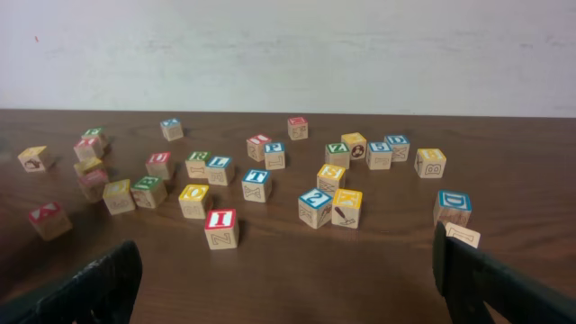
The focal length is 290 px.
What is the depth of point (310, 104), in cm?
60.8
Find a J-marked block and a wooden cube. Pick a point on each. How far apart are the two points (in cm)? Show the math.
J-marked block: pixel (315, 202), depth ≈ 32.3 cm
Wooden cube: pixel (220, 229), depth ≈ 29.6 cm
Gap in the image plane ≈ 10.1 cm
Depth gap = 32.3 - 29.6 = 2.7 cm
Straight-line distance = √(gap in the image plane² + depth gap²) = √(10.1² + 2.7²) = 10.5 cm
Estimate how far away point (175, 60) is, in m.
0.612
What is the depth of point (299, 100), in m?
0.608
